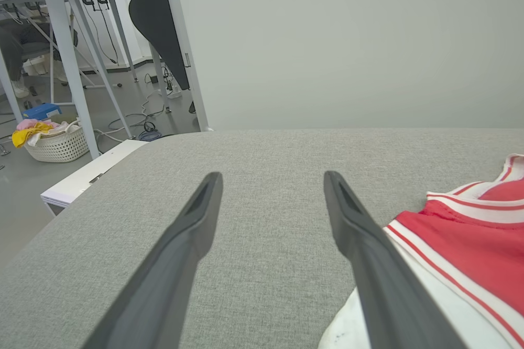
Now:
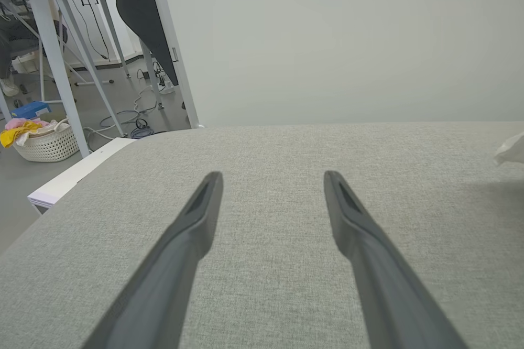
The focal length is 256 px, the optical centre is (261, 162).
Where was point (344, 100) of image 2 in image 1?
[350, 107]
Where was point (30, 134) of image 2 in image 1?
[41, 135]
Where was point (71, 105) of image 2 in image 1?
[83, 107]
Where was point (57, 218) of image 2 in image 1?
[80, 213]
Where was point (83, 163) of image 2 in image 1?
[93, 164]
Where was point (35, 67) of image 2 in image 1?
[45, 70]
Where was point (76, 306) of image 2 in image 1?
[104, 291]
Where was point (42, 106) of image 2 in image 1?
[53, 108]
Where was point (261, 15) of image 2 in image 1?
[272, 24]
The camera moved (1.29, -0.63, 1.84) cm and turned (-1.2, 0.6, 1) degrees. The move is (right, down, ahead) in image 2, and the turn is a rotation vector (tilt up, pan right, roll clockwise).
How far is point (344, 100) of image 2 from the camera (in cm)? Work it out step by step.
In image 1: (350, 107)
Lens distortion: small
Without the rotation = (350, 107) rotated by (1.2, -0.6, -1) degrees = (346, 100)
Parallax in x = 346 - 344 = 2 px, too small to triangulate
Estimated depth ≈ 63.1 cm
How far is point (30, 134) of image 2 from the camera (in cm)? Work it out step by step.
In image 1: (41, 135)
Lens distortion: too large to triangulate
Estimated depth ≈ 107.9 cm
